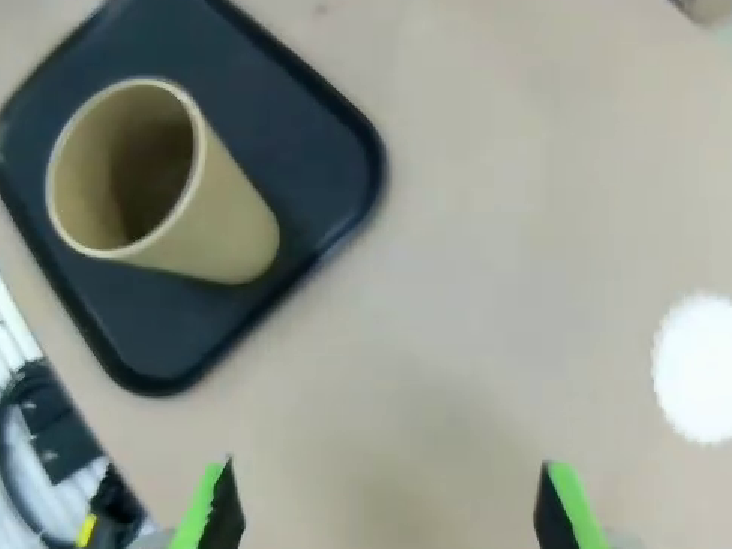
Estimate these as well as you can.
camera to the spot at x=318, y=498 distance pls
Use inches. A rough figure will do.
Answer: around 14 in
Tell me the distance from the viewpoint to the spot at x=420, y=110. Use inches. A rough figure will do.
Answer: around 15 in
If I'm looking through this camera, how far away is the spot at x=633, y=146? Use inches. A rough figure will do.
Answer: around 14 in
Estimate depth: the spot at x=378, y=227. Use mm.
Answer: around 372 mm
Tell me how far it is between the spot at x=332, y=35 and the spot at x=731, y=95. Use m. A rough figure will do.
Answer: around 0.33 m
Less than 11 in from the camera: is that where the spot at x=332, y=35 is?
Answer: no
